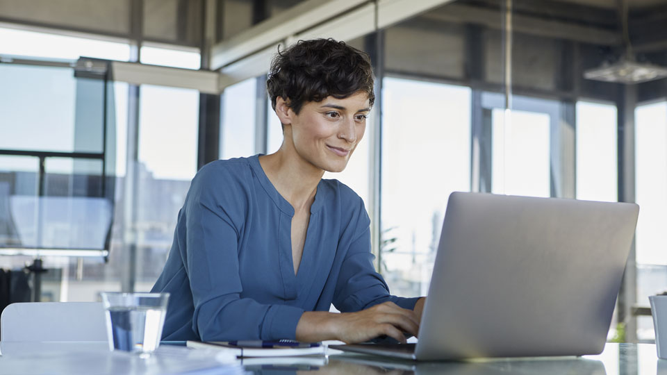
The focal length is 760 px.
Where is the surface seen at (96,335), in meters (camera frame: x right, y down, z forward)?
(-0.46, 0.29, 1.49)

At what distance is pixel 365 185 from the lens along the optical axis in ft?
13.3

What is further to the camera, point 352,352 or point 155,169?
point 155,169

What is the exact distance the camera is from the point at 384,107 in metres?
3.96

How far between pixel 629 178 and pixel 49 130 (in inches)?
125

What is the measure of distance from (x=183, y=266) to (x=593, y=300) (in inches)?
30.1

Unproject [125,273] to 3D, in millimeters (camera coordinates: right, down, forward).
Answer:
(-1286, 530, 4691)

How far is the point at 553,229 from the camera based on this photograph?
965mm

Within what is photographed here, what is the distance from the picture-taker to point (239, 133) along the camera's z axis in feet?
16.6

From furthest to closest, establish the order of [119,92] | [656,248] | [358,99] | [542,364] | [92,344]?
[119,92] → [656,248] → [358,99] → [92,344] → [542,364]

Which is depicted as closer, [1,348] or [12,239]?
[1,348]

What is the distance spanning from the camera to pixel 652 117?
2818 millimetres

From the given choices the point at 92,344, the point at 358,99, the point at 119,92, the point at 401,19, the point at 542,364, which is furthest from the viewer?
the point at 119,92

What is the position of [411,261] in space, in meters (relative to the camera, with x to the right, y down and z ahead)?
(0.39, 0.37, 3.81)

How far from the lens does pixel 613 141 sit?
9.66ft

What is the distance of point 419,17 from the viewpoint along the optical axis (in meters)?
3.78

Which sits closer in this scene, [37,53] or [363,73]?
[363,73]

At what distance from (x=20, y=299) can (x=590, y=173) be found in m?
3.10

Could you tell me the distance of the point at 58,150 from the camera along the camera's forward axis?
440cm

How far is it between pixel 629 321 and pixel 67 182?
311 cm

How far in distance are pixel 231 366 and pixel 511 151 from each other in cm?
274

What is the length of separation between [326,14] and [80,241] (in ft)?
6.37

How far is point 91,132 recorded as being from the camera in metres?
4.46
